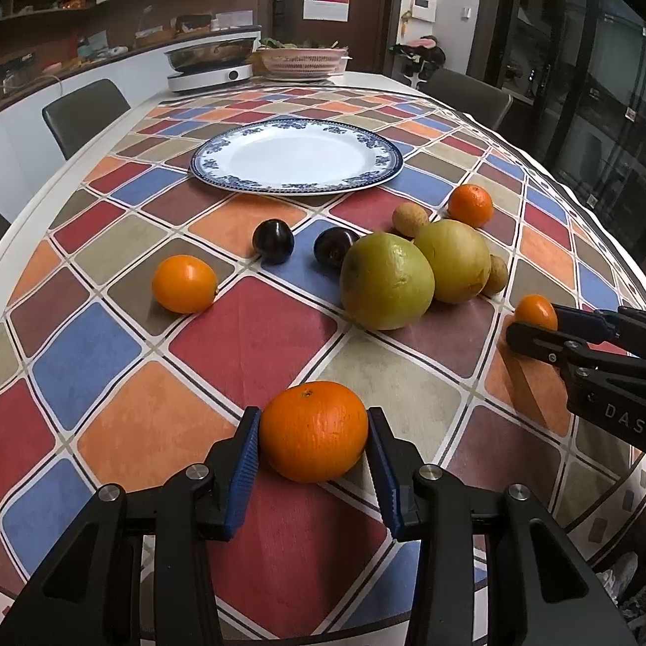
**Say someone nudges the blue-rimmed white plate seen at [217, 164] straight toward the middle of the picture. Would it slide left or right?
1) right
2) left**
1)

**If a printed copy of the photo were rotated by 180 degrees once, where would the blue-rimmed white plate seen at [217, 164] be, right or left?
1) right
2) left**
1)

